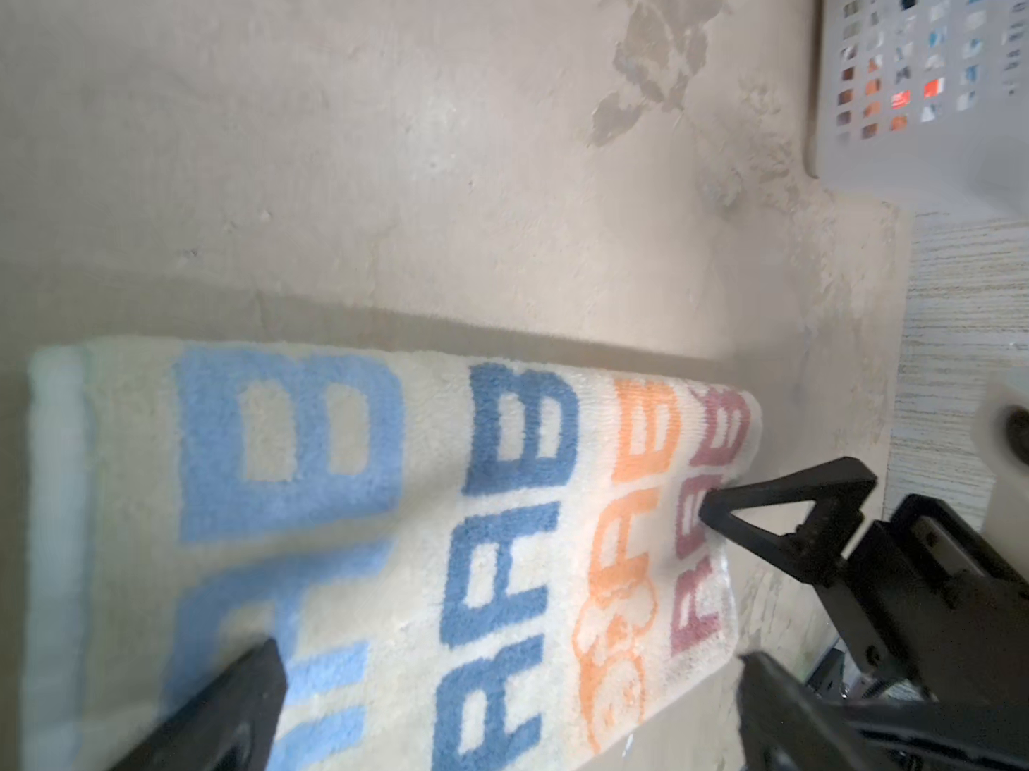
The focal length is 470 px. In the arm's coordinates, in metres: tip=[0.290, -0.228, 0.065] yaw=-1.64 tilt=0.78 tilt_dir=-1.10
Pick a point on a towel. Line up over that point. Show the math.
Towel: at (433, 515)
Going straight down, the gripper lands at: (414, 612)
Error right in the image ≈ 0.004 m
Error up in the image ≈ 0.023 m
Image right, in the arm's axes = (cos(yaw), sin(yaw)) = (cos(-1.64), sin(-1.64)) = (-0.069, -0.998)
Image up, in the arm's axes = (-sin(yaw), cos(yaw)) = (0.998, -0.069)
Move = error right · image right + error up · image up = 0.004 · (-0.069, -0.998) + 0.023 · (0.998, -0.069) = (0.023, -0.006) m
Target = tip + move = (0.290, -0.228) + (0.023, -0.006) = (0.313, -0.234) m
Length of the move = √(0.023² + (-0.006)²) = 0.024 m
Already lined up (within 0.02 m)? 0.024 ≥ 0.02, so no
